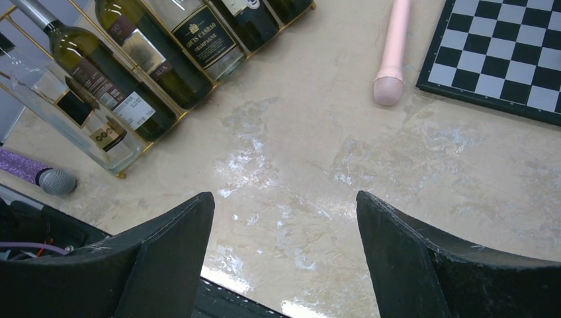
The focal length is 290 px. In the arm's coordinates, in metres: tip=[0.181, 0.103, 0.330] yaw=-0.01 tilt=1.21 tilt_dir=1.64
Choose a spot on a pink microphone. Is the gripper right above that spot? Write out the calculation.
Pink microphone: pixel (388, 82)
Spot straight below the gripper: (327, 257)
Gap right in the image ≈ 0.116 m
Gap up in the image ≈ 0.256 m
Image right, in the arm's axes = (cos(yaw), sin(yaw)) = (cos(-0.01), sin(-0.01)) = (1.000, -0.010)
Image up, in the arm's axes = (-sin(yaw), cos(yaw)) = (0.010, 1.000)
Move = gap right * image right + gap up * image up = 0.116 * (1.000, -0.010) + 0.256 * (0.010, 1.000) = (0.119, 0.255) m
Goal = tip + move = (0.181, 0.103) + (0.119, 0.255) = (0.300, 0.358) m
Length of the move = sqrt(0.119^2 + 0.255^2) = 0.281 m
Lined up (within 0.02 m)? 0.281 >= 0.02, so no
